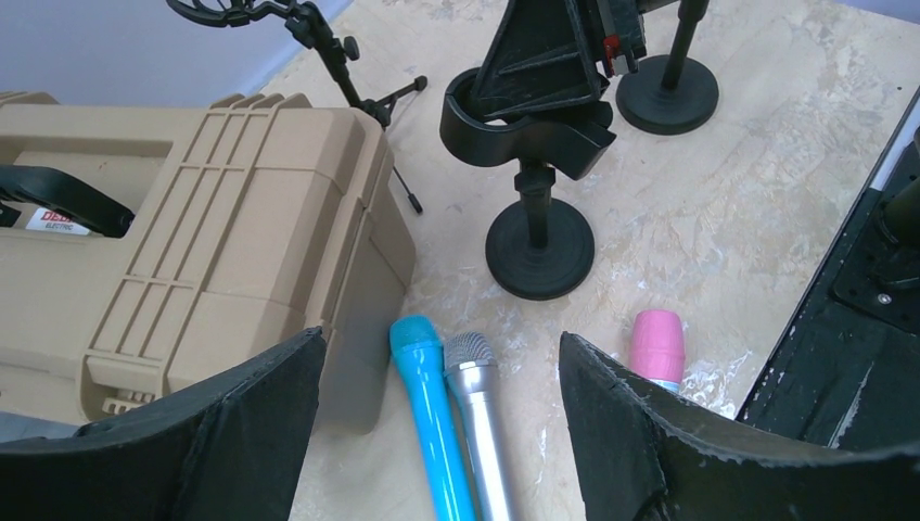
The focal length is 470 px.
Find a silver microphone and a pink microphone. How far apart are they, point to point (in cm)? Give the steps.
Silver microphone: pixel (471, 366), depth ≈ 39.9 cm
Pink microphone: pixel (656, 353), depth ≈ 38.5 cm
Offset across the image ≈ 15.4 cm
Depth offset = 39.9 − 38.5 = 1.4 cm
Total distance = √(offset across the image² + depth offset²) = √(15.4² + 1.4²) = 15.5 cm
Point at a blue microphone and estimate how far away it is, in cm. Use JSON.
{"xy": [417, 347], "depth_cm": 41.3}
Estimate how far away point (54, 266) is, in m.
0.296
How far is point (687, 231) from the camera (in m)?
0.467
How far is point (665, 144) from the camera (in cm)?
51.2
